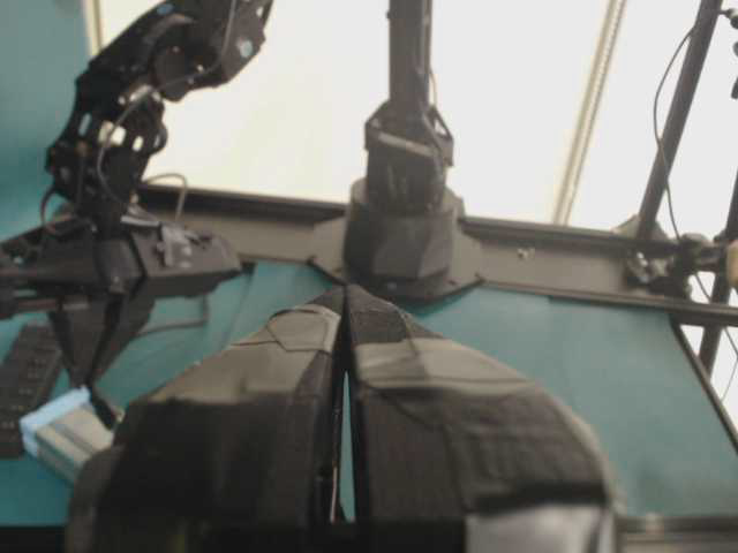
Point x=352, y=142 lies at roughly 1.52m from the camera.
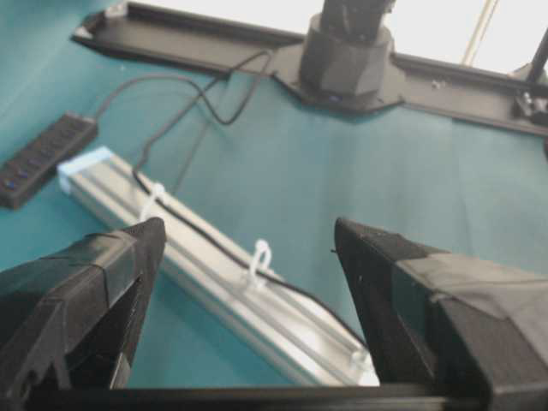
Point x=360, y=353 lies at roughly 0.44m from the camera.
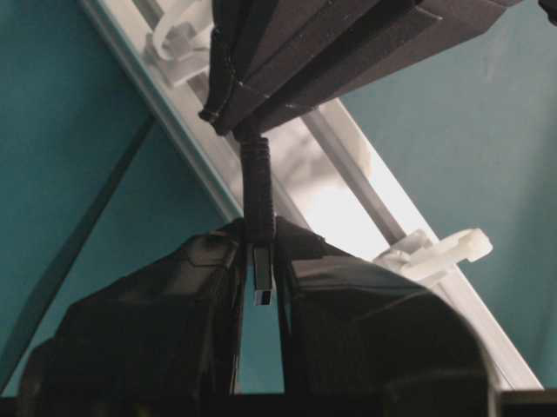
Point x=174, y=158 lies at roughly 0.22m from the camera.
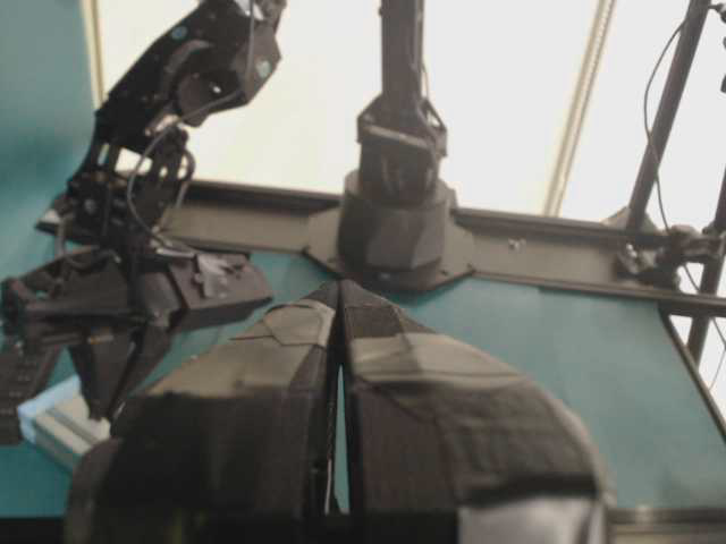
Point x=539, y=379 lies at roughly 0.67m from the camera.
